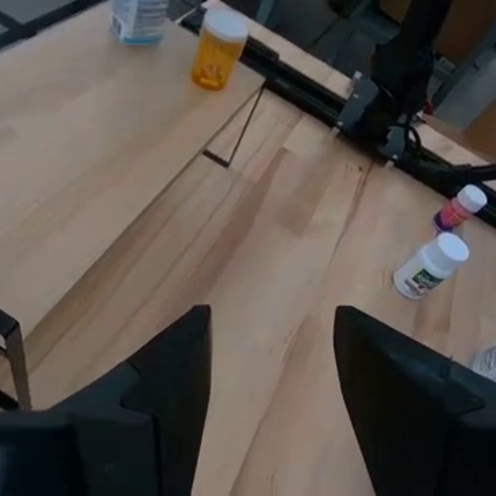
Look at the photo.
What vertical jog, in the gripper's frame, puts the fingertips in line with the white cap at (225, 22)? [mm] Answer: 116 millimetres up
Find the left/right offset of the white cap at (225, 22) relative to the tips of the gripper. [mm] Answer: 24 millimetres left
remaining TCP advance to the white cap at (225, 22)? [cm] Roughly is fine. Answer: 38 centimetres
